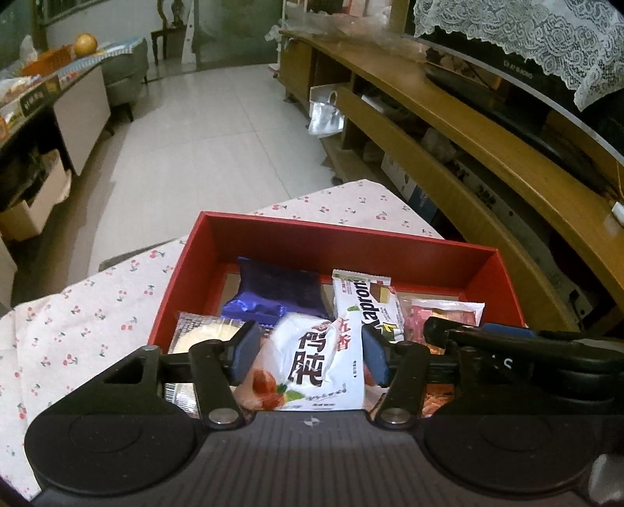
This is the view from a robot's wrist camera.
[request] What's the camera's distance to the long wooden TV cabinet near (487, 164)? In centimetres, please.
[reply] About 29.2 cm
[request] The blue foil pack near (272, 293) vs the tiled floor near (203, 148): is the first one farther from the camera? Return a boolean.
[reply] False
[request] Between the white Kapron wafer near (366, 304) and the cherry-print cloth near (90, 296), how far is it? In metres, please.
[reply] About 0.282 m
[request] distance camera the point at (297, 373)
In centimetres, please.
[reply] About 13.4 cm
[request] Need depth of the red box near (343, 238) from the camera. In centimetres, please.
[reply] About 25.1 cm
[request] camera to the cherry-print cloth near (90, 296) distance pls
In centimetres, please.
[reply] About 24.2 cm
